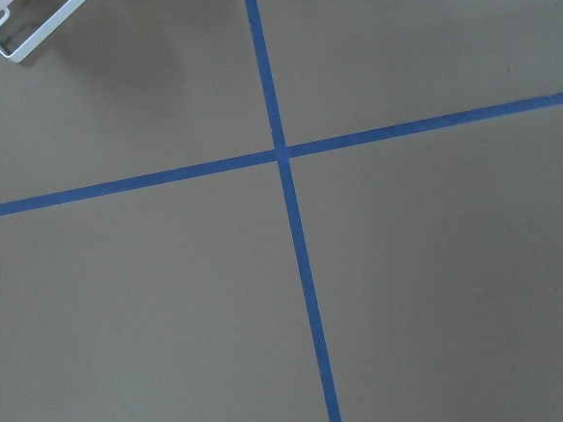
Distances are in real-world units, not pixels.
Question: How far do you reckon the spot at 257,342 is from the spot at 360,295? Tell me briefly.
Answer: About 9.4 cm.

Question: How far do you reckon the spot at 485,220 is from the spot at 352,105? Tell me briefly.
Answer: About 14.8 cm.

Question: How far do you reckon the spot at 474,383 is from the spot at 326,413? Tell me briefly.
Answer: About 12.8 cm.

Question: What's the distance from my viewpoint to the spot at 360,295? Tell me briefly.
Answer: Roughly 37.8 cm.

